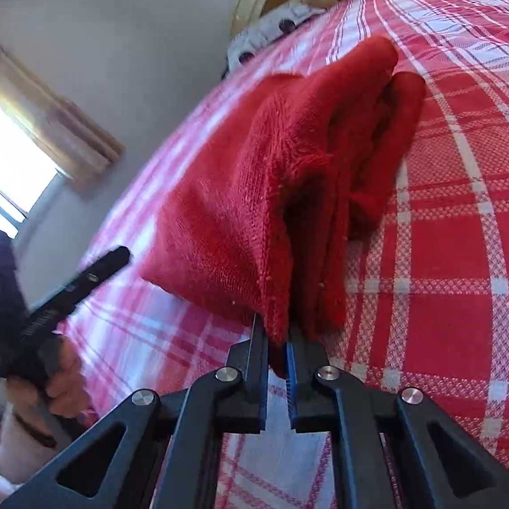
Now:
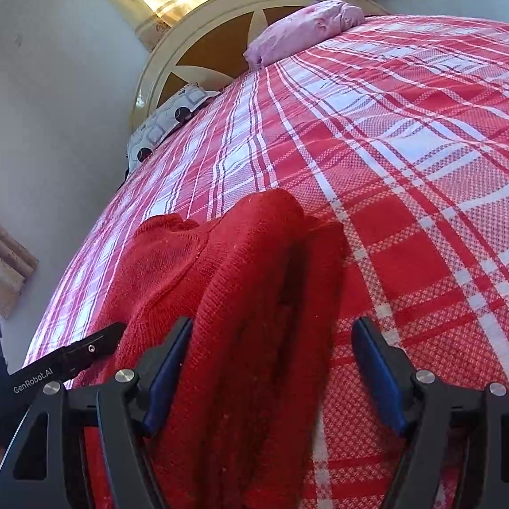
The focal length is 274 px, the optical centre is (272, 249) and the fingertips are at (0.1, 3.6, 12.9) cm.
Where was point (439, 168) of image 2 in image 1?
[500, 67]
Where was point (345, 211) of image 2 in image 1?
[431, 79]
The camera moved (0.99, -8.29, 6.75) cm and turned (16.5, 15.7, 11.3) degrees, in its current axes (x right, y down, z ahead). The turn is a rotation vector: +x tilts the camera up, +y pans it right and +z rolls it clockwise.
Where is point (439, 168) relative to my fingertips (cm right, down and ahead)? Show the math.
Match in image 1: (500, 67)
Lens distortion: too large to triangulate
Depth ≈ 14.2 cm
Right of the camera ≈ 10.4 cm
Down from the camera ≈ -5.1 cm
Offset = (right, down, depth) - fingertips = (10.4, -5.1, 14.2) - (0.1, 3.6, 12.9) = (10.3, -8.7, 1.3) cm
Between the fingers? no
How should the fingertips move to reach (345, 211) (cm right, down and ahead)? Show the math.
Match in image 1: (431, 79)
Lens distortion: too large to triangulate
Depth ≈ 16.6 cm
Right of the camera = (x - centre x) * depth / focal length = (345 - 272) * 16.6 / 274 = 4.4 cm
Down from the camera = (y - centre y) * depth / focal length = (211 - 249) * 16.6 / 274 = -2.3 cm
Offset = (right, down, depth) - fingertips = (4.4, -2.3, 16.6) - (0.1, 3.6, 12.9) = (4.3, -5.9, 3.7) cm
Between the fingers? no
